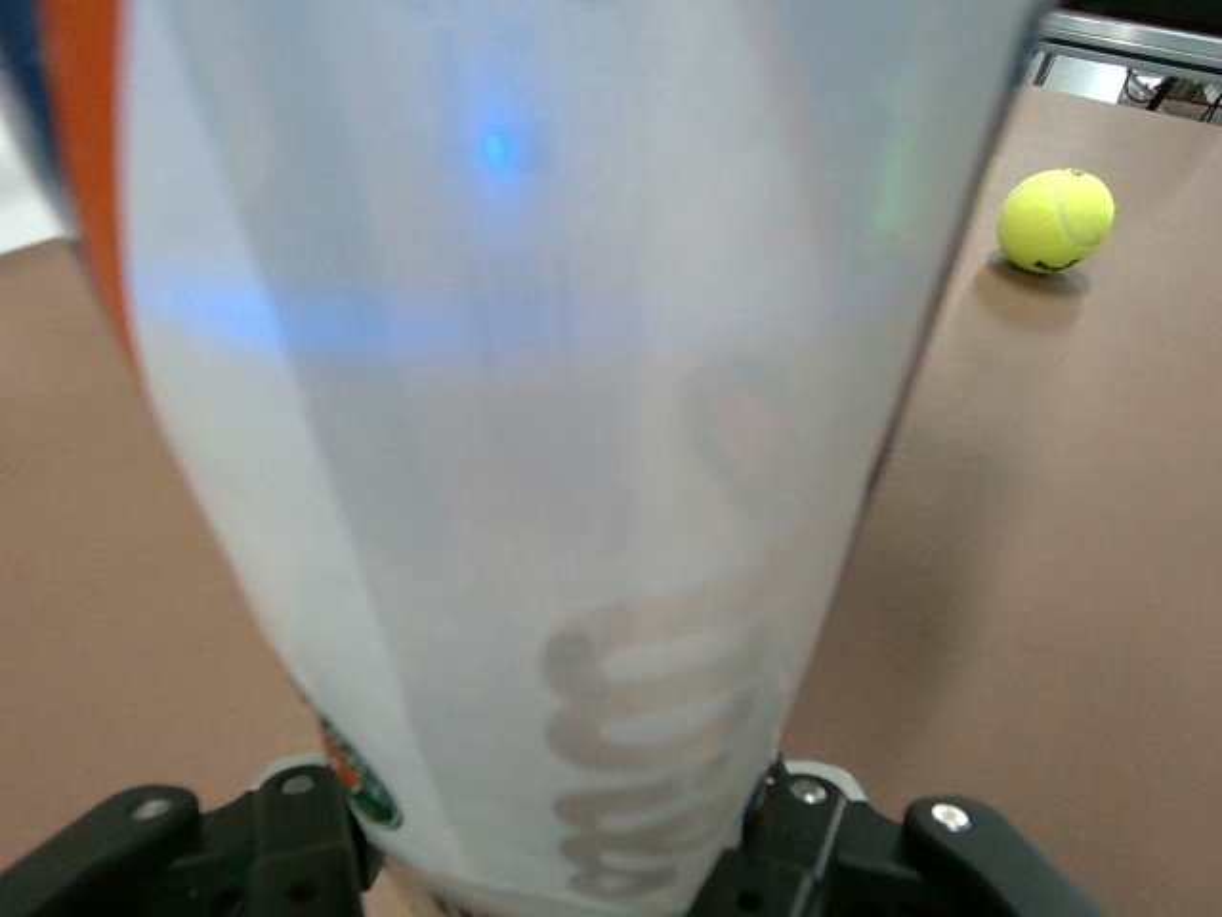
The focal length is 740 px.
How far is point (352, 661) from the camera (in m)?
0.063
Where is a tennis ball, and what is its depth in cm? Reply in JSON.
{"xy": [1054, 224], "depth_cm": 46.6}
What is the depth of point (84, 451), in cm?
31.2
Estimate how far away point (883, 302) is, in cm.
6.6
